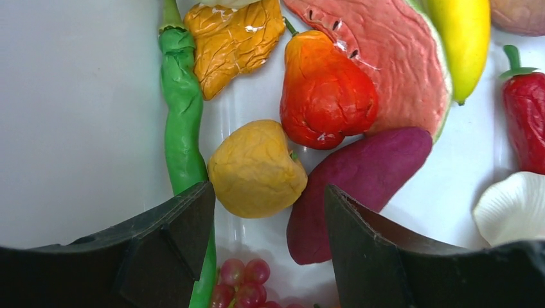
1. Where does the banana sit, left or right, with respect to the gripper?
The banana? right.
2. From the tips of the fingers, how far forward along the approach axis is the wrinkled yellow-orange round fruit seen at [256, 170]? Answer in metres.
About 0.010 m.
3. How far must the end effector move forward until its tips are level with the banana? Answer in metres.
0.089 m along the approach axis.
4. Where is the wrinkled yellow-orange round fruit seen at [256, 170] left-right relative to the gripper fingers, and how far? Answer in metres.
Approximately 0.006 m to the left.
